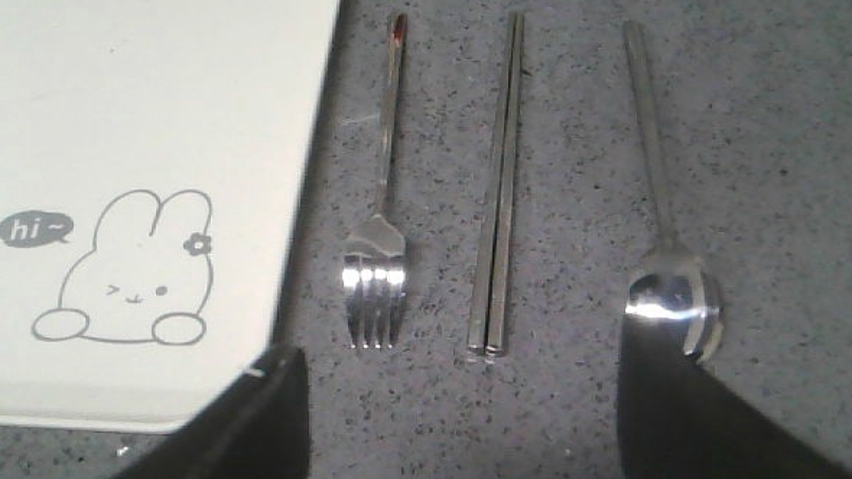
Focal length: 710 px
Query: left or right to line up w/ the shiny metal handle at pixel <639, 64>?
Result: right
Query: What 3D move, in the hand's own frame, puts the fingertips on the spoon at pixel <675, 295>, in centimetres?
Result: right by 8.4 centimetres, down by 6.4 centimetres, forward by 15.4 centimetres
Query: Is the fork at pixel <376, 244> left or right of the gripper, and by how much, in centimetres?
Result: left by 3.7 centimetres
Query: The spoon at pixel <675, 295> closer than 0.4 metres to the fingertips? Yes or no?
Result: yes
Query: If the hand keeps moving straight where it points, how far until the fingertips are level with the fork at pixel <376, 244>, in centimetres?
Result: 17.3 centimetres
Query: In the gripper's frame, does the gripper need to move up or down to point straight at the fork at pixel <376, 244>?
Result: down
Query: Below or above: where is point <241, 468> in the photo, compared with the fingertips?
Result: below
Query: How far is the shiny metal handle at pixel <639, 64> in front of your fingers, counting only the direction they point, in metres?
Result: 0.254 metres
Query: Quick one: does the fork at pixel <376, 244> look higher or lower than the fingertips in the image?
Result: higher
